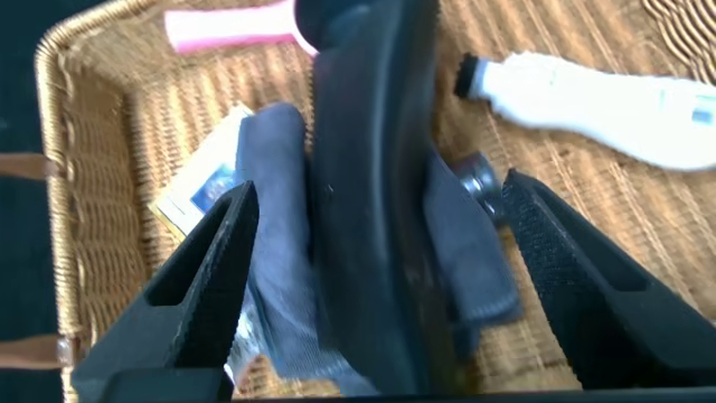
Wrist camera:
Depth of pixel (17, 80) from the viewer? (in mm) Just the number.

325

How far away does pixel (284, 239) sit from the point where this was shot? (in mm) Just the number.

174

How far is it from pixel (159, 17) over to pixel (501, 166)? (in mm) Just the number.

255

